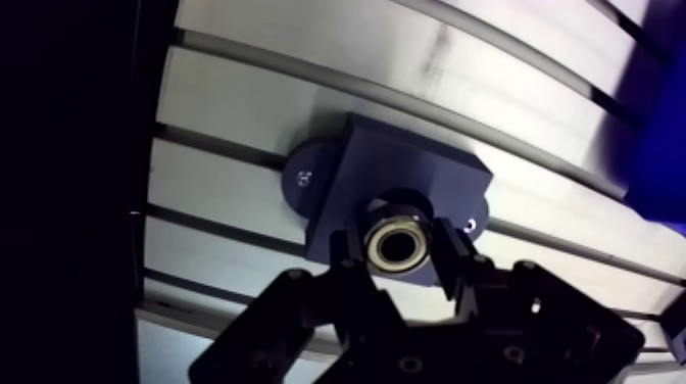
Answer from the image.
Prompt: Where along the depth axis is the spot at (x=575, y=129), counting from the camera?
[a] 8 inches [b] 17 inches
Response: a

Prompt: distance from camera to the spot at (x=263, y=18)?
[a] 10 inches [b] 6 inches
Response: b

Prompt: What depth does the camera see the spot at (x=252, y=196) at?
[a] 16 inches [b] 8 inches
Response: b

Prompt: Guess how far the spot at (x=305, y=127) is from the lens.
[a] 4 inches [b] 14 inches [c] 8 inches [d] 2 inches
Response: c

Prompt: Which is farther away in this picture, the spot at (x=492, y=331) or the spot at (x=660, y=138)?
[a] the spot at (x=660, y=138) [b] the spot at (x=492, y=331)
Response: a

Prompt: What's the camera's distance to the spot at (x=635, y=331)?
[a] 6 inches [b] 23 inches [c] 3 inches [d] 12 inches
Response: c

